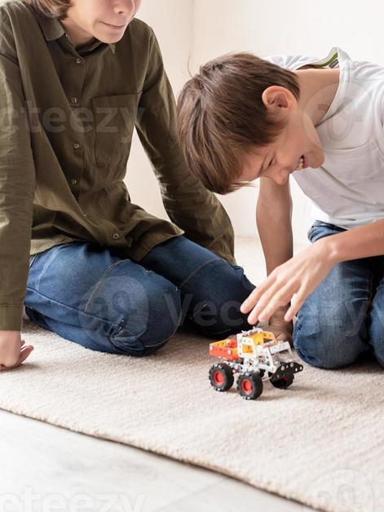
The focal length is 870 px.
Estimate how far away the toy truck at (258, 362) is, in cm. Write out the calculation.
Endpoints: (210, 368), (303, 368)
Physical span ~ 12.3 cm
Span in the image = 303 - 210 = 93 px
Distance = focal length * physical span / span in the image = 870 * 12.3 / 93 = 115.1 cm
